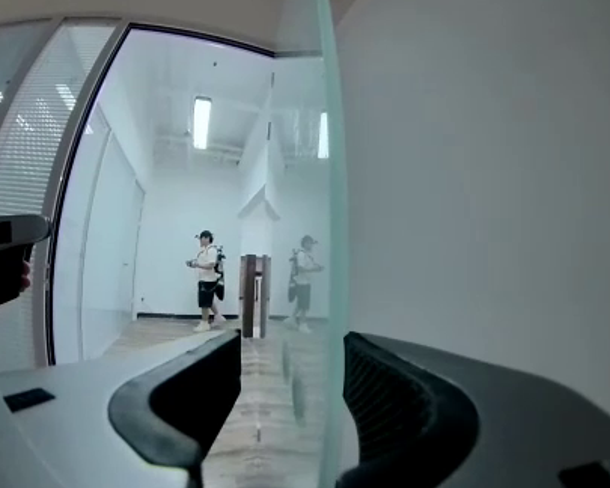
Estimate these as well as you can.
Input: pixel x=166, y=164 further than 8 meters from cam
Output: no
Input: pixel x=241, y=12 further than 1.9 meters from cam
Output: no
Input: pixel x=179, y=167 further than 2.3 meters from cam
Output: yes
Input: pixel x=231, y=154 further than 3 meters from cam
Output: yes
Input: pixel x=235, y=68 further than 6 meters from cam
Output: no
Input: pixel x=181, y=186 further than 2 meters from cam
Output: yes
